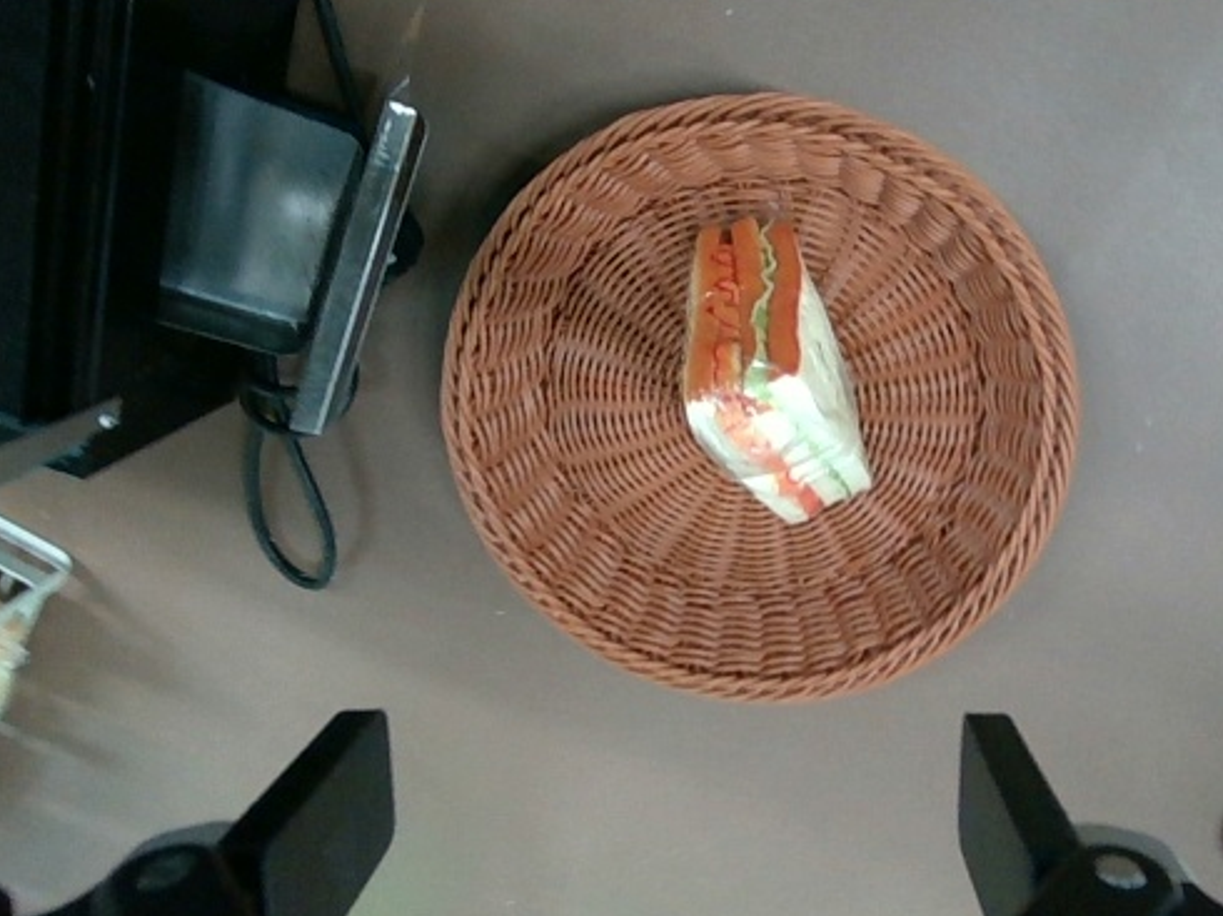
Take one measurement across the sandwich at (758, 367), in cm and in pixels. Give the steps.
True size: about 14.3 cm
Opposite edges: (714, 228), (806, 519)
Size in the image = sqrt((806 - 714)^2 + (519 - 228)^2) = 305 px
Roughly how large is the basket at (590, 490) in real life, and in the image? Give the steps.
True size: about 29.3 cm
Opposite edges: (443, 398), (1076, 398)
Size in the image = 1076 - 443 = 633 px
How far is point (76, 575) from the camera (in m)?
0.568
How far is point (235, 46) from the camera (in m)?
0.416
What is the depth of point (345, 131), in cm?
41.2
